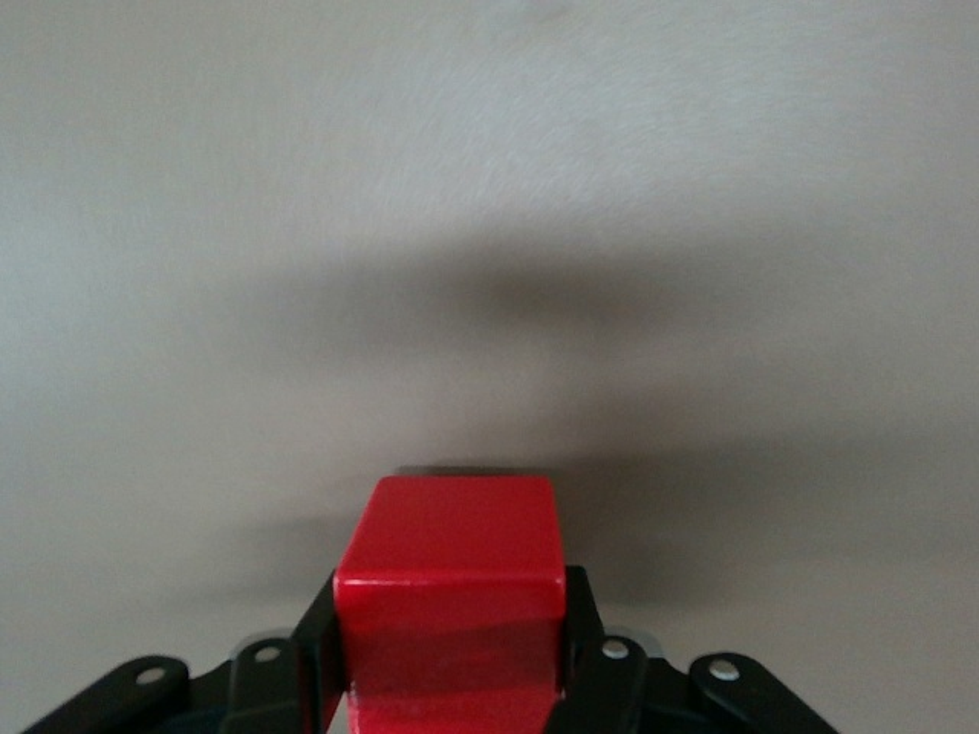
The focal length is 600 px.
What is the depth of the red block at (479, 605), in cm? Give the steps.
Real size ≈ 4.7 cm
Edges: (337, 605), (563, 605)
Apparent size = 563 - 337 = 226 px
Depth = focal length × real size / apparent size = 600 × 4.7 / 226 = 12.5 cm
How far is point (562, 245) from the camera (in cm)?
15.5
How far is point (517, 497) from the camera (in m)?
0.154
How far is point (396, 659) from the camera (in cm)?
12.7
